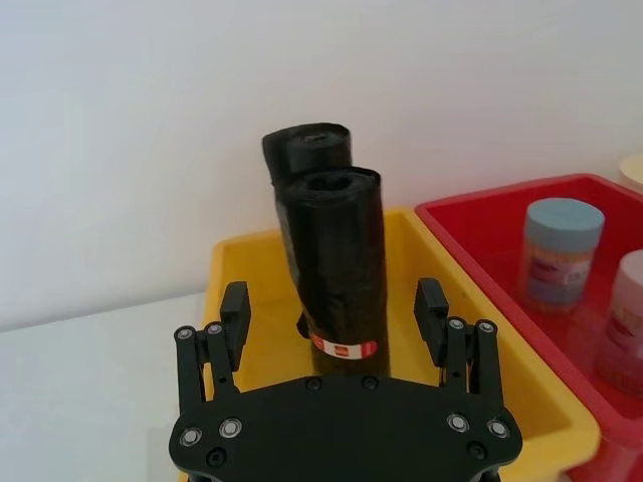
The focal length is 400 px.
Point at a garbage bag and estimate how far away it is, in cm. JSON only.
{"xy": [338, 251], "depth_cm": 18.1}
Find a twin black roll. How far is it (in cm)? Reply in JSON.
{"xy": [310, 150], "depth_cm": 21.3}
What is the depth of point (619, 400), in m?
0.253
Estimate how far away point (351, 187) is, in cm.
18.2
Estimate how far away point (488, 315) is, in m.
0.238
